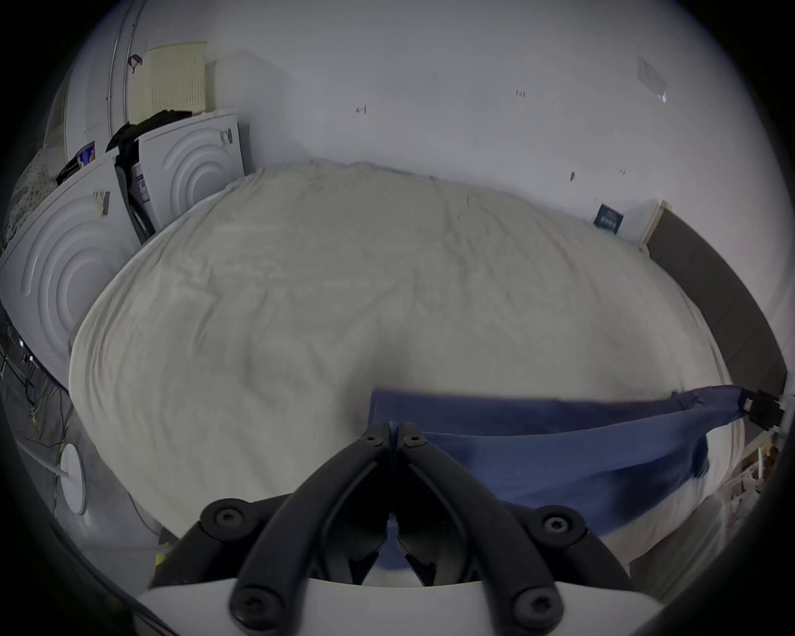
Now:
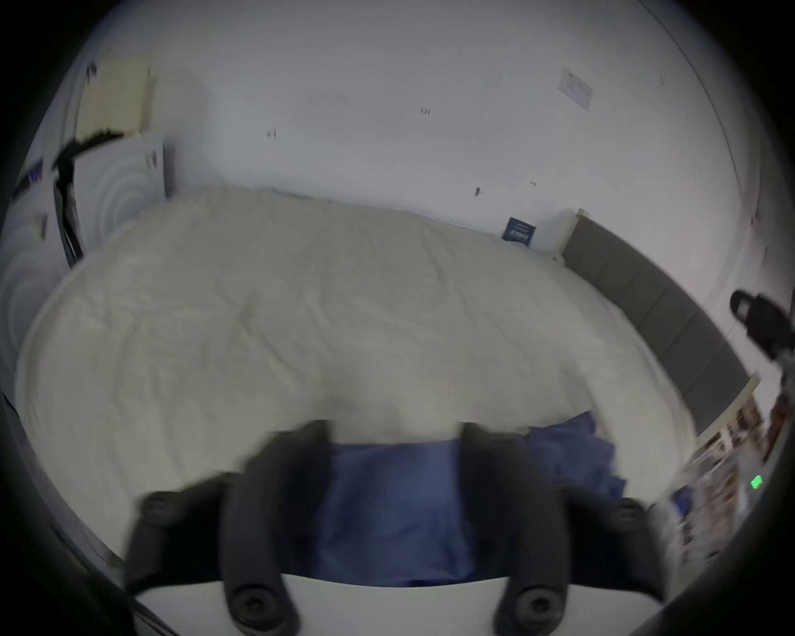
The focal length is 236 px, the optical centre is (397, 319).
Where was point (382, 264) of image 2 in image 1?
[518, 245]
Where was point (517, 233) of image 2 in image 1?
[607, 220]
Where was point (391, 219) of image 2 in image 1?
[498, 199]
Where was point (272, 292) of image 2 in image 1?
[431, 265]
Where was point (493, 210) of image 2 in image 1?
[586, 195]
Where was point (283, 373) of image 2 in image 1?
[476, 350]
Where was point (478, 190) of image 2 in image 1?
[573, 175]
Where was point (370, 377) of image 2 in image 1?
[549, 355]
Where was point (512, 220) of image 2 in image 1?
[603, 207]
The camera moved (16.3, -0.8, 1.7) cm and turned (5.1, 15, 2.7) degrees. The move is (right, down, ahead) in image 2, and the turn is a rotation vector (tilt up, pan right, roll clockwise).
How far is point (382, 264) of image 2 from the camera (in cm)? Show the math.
Match in image 1: (518, 245)
Lens distortion: too large to triangulate
Estimated depth ≈ 51.4 cm
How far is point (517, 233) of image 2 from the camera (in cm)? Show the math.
Match in image 1: (607, 220)
Lens distortion: too large to triangulate
Estimated depth ≈ 111.0 cm
